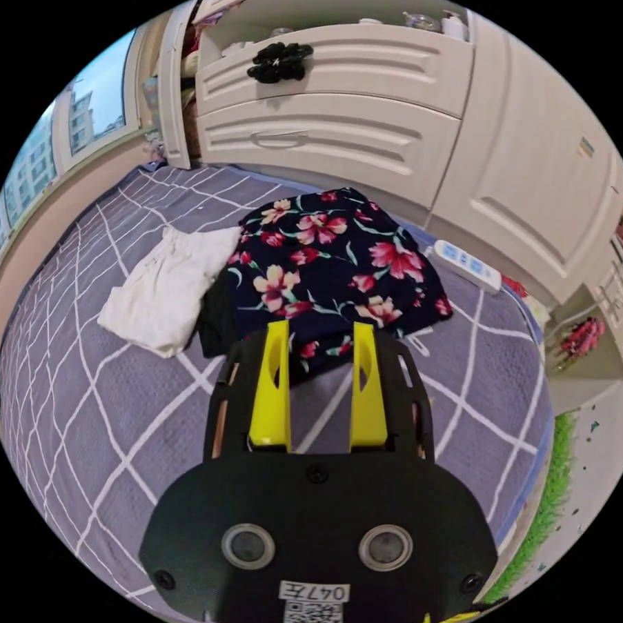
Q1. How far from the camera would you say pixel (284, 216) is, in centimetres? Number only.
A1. 30.3

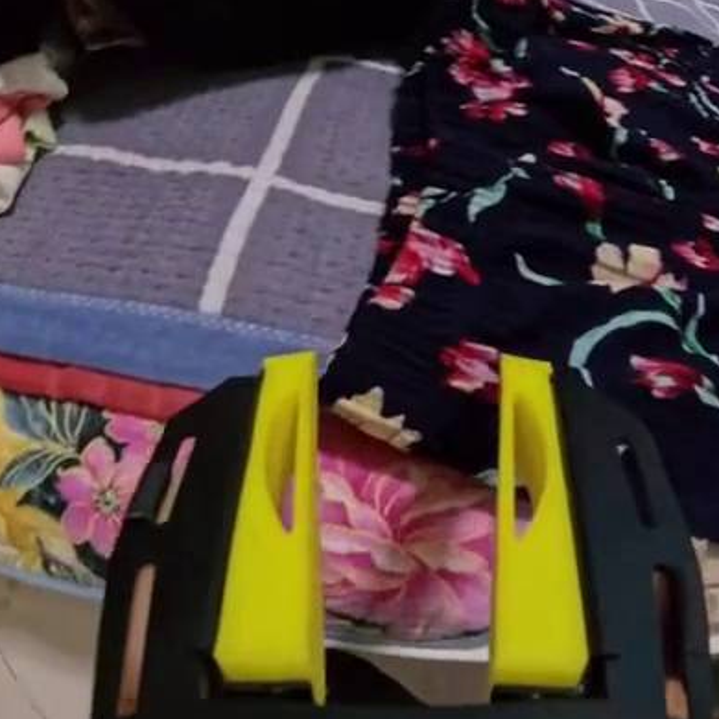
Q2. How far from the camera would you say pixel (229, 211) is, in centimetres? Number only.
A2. 25.4

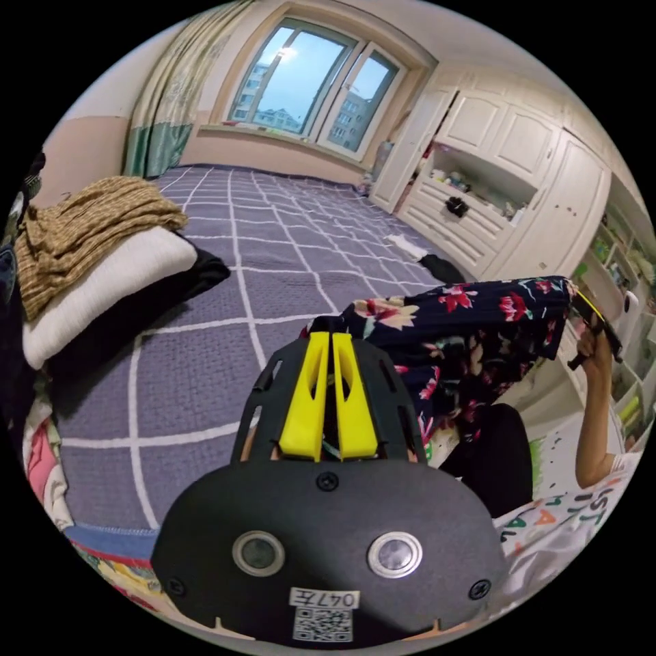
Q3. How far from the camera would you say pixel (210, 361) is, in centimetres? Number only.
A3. 21.8

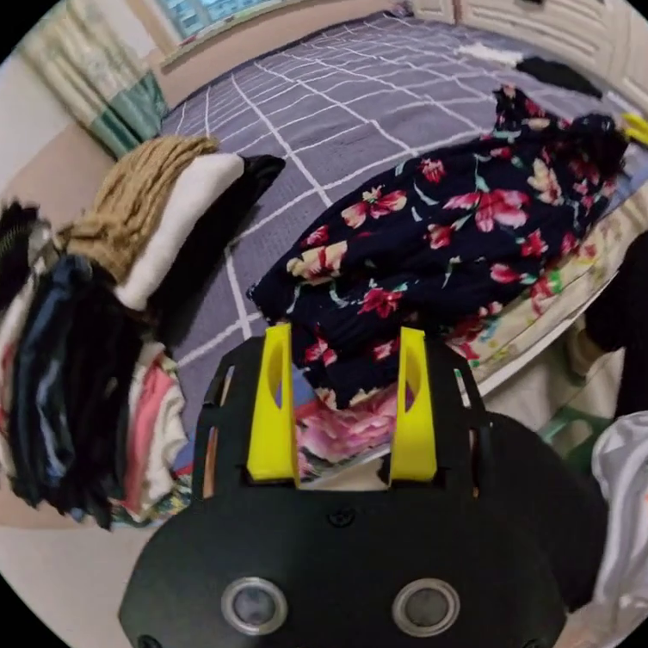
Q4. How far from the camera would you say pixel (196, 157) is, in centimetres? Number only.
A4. 28.9

